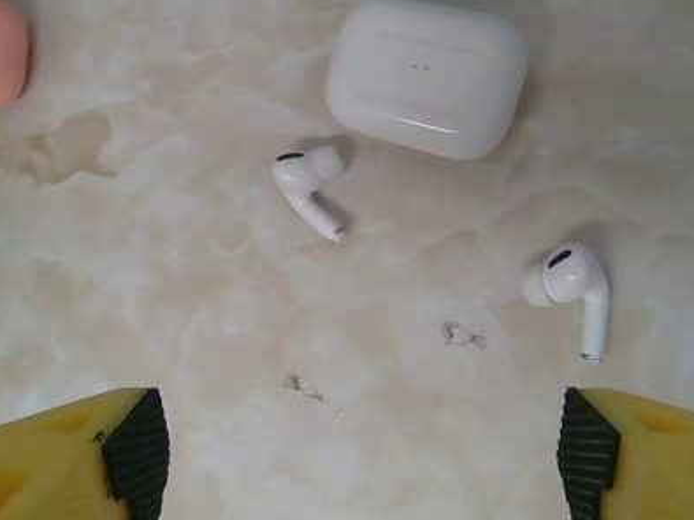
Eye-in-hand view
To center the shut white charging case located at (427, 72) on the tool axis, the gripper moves 19 millimetres right and 8 millimetres up.
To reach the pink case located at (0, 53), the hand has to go left.
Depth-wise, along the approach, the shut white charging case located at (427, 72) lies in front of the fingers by 124 millimetres.
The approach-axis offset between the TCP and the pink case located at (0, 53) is 181 millimetres.
